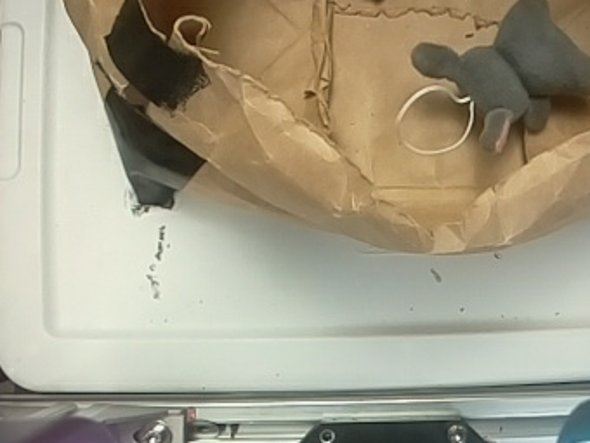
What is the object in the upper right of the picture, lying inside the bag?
It is a plush toy animal with a loop of cord attached.
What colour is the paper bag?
The paper bag is brown.
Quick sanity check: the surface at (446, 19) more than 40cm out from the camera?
No
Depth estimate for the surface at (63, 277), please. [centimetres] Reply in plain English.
Close to 28.9cm.
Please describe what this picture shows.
The picture shows an open, crumpled paper bag with black patches on its left side, holding a small stuffed animal and resting on a white plastic surface with dark specks, with metal hardware along the bottom edge.
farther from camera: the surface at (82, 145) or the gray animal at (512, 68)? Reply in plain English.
The surface at (82, 145) lies farther out.
